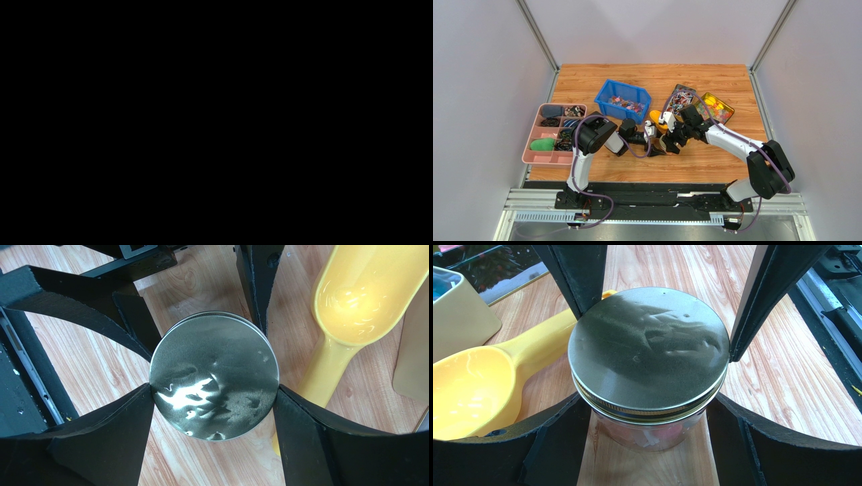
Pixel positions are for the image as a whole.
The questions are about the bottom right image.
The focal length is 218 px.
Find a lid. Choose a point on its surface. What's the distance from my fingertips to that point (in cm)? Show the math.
Where the fingertips would meet: pixel (649, 395), depth ≈ 14.9 cm
Lid: pixel (649, 350), depth ≈ 10.1 cm
Forward = object depth − fingertip depth = 10.1 − 14.9 = -4.8 cm
Right of the fingertips ≈ 0.0 cm
Down from the fingertips ≈ -2.7 cm
Distance = √(forward² + right² + down²) = √((-4.8)² + 0.0² + (-2.7)²) = 5.5 cm
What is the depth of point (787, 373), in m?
0.183
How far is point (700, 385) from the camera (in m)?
0.092
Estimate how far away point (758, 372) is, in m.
0.183
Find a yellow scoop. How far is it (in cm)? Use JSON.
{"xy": [473, 390], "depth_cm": 14.3}
